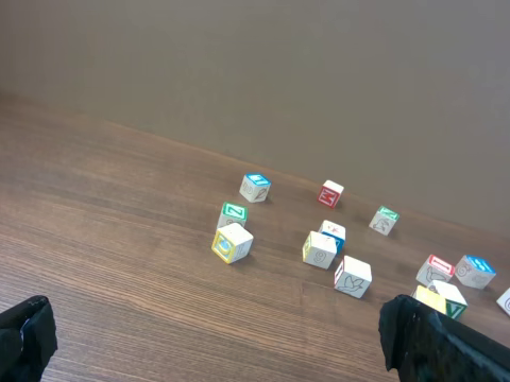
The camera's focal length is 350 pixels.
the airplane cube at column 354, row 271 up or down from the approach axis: down
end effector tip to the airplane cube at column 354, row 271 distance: 32 cm
